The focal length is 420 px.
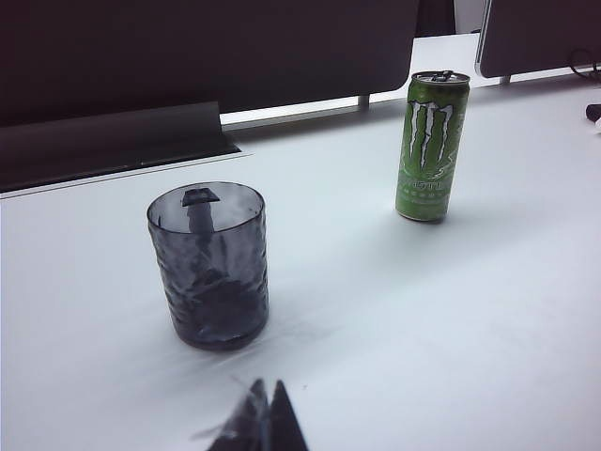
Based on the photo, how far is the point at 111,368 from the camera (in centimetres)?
28.9

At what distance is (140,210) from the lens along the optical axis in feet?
1.579

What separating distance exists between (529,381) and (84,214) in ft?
1.477

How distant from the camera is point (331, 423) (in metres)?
0.254

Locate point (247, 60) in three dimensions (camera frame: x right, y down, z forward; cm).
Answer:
(-9.8, -26.7, 68.8)

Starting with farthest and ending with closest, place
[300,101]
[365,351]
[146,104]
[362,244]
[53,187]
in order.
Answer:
[300,101] > [146,104] > [53,187] > [362,244] > [365,351]

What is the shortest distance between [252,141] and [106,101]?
21.6 centimetres

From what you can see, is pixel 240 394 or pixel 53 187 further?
pixel 53 187

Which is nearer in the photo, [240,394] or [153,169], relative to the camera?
[240,394]

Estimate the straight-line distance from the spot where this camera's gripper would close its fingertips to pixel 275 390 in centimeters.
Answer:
19.1

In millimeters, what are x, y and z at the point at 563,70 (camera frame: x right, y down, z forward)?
(673, -410, 1127)

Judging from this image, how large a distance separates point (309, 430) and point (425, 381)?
0.083 meters

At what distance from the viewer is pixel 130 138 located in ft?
2.074

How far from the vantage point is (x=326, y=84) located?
776 millimetres

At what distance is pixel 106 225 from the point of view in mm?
452

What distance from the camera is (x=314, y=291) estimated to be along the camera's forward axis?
0.358m

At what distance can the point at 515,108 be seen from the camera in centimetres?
83.6

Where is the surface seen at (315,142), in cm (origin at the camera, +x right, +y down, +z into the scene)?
(1.0, -13.3, 67.3)

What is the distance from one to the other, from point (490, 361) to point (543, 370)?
0.033 meters

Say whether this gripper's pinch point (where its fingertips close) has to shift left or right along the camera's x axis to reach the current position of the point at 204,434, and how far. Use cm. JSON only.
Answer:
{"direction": "left", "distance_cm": 5.1}

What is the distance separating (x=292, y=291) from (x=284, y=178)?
0.765 feet

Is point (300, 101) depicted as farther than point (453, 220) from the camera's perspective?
Yes

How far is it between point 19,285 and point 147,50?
0.392m

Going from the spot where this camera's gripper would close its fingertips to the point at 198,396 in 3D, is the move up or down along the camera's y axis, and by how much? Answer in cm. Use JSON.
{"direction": "down", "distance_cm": 7.0}

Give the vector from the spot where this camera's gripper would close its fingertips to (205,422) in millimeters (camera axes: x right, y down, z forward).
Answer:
(-52, 79, 160)

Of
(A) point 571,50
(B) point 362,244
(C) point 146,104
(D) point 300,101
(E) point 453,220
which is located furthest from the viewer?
(A) point 571,50

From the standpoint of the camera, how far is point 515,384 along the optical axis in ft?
0.908
